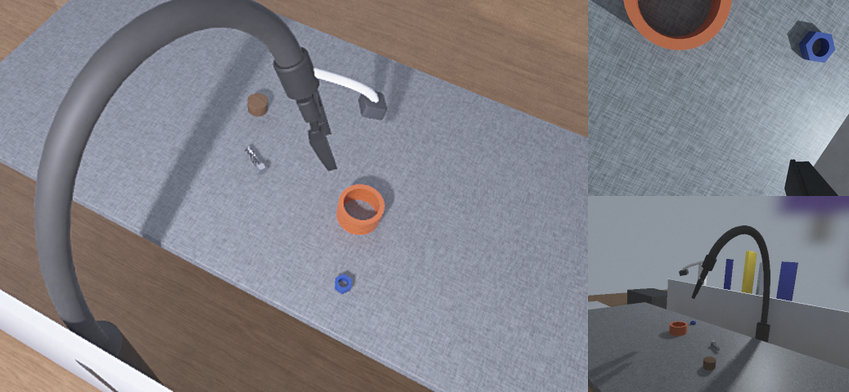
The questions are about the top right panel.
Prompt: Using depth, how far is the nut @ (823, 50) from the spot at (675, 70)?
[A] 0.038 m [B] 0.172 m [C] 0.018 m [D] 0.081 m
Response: [B]

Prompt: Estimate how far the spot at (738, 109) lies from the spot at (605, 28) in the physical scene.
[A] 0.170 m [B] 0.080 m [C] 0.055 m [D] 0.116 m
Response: [A]

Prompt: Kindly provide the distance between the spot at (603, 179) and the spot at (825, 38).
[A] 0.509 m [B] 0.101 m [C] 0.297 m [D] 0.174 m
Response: [C]

